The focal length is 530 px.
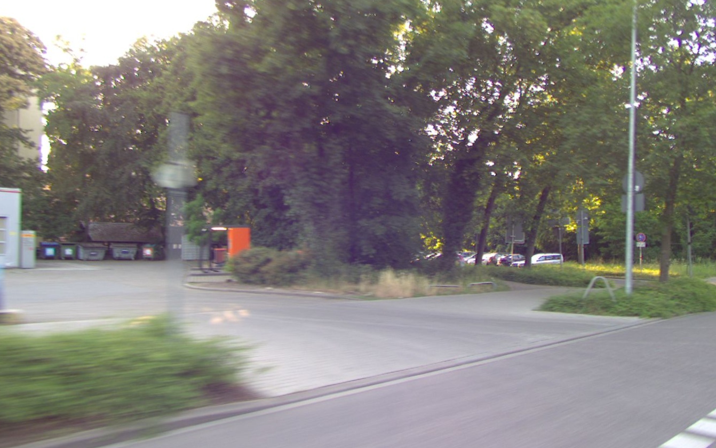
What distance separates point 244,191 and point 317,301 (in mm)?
18777

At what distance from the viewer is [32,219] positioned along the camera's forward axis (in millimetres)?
41135

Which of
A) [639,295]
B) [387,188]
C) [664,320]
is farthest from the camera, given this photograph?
[387,188]

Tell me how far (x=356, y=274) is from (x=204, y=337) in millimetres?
10667

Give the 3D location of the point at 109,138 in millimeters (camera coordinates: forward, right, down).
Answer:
(41732, -19951, -6625)

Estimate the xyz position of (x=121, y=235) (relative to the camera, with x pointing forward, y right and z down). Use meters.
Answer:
(48.23, -22.10, 1.01)

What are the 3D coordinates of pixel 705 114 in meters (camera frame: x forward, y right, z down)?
(13.12, 8.14, -2.45)

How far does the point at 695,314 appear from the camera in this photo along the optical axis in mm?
13418

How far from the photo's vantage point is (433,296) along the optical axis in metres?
15.8

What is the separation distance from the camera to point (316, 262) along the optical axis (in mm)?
18491

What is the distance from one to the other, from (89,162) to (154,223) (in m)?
7.77

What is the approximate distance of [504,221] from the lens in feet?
105

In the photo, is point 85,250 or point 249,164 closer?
point 249,164

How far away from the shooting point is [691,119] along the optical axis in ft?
43.5

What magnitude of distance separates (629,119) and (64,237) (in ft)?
140

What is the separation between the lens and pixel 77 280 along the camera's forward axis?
20.6 m

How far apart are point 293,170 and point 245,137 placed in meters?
1.96

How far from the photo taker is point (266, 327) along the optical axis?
912 cm

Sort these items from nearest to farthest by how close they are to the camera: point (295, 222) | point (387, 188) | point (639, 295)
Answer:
point (639, 295) → point (387, 188) → point (295, 222)

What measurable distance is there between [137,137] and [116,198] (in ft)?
28.7

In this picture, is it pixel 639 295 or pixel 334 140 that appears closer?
pixel 639 295

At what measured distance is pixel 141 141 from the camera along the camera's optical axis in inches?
1829

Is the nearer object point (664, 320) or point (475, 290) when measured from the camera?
point (664, 320)
